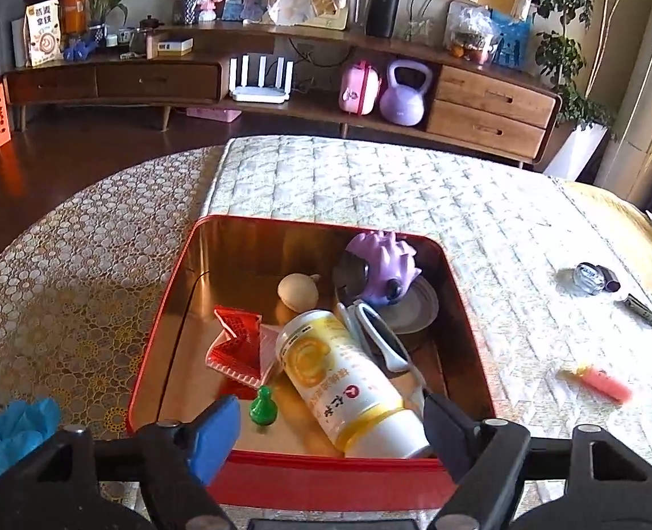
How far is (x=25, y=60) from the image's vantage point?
1489mm

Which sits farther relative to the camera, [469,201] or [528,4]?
[528,4]

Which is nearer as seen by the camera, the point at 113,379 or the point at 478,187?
the point at 113,379

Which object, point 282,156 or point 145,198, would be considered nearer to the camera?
point 145,198

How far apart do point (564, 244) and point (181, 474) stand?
1.704 feet

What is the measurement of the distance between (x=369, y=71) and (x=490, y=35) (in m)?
0.534

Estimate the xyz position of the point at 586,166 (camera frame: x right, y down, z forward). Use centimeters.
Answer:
(125.4, -50.3, 175.0)

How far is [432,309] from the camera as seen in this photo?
29.8 cm

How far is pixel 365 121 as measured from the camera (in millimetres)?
1626

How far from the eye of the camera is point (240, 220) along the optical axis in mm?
302

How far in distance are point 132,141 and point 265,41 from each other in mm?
690

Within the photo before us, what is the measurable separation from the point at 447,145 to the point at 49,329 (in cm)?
171.7

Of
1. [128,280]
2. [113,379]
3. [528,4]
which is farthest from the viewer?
[528,4]

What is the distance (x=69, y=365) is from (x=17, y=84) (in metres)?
2.051

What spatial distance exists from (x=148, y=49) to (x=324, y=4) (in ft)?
2.410

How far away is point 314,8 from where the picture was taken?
1.555m

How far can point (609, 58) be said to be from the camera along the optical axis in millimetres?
1423

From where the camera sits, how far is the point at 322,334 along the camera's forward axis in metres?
0.239

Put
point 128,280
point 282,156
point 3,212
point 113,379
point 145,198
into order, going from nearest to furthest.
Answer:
1. point 113,379
2. point 128,280
3. point 145,198
4. point 282,156
5. point 3,212

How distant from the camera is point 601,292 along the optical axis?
15.97 inches

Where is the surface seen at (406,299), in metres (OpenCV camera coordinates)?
(0.058, 0.024, 0.300)

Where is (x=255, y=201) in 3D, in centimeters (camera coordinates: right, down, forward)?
(-7.3, -6.7, 43.9)

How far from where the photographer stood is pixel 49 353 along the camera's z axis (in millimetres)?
262
